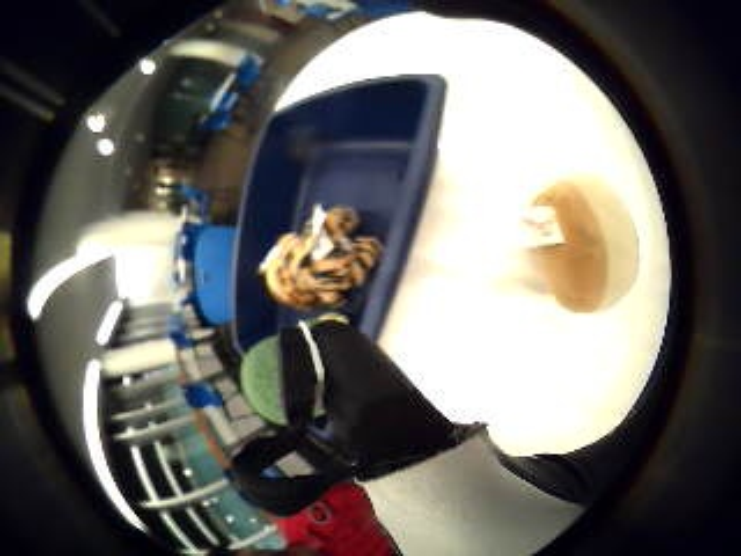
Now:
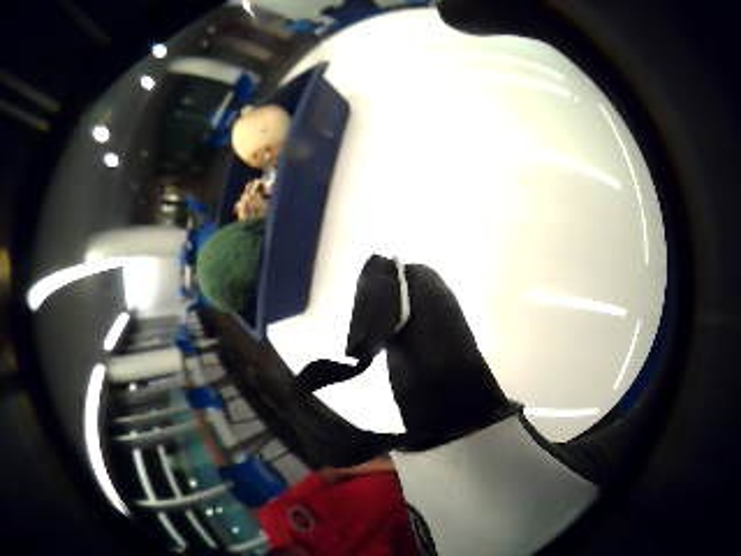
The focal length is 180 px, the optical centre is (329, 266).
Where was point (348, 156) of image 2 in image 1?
[436, 236]
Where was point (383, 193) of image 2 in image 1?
[473, 302]
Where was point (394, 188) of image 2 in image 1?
[487, 301]
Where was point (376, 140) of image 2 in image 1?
[477, 228]
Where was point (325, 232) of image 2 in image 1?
[391, 320]
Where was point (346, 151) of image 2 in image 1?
[434, 227]
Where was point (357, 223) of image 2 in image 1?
[436, 325]
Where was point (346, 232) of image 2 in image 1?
[419, 330]
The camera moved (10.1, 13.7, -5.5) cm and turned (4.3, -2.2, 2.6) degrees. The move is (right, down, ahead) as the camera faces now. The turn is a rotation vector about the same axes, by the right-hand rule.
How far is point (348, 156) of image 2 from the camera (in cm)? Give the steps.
Match in image 1: (436, 236)
Lens distortion: too large to triangulate
Depth by eye ≈ 23.9 cm
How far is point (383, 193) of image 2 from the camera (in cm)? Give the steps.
Match in image 1: (473, 302)
Lens distortion: too large to triangulate
Depth by eye ≈ 21.0 cm
